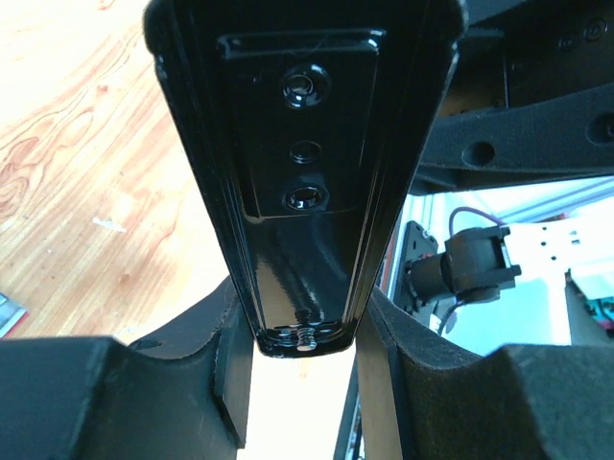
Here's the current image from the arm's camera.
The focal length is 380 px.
[request] Taking the surface at (12, 271) as the reference, how far behind it is the surface at (519, 280) in depth?
[reply] roughly 14.9cm
[request] Taking the surface at (343, 199) as the reference, how far behind it is the surface at (71, 306) in depth?
[reply] roughly 20.8cm
[request] Taking the surface at (69, 39) as the reference, how far behind it is the surface at (520, 278) in depth?
[reply] roughly 7.1cm
[request] How far does the surface at (519, 280) sit from the surface at (69, 39)?
[reply] roughly 51.6cm
[request] Give me the depth of the surface at (496, 250).
[reply] roughly 42.6cm
[request] What is the direct line distance between the surface at (496, 250) and the surface at (343, 199)?
[reply] roughly 40.9cm
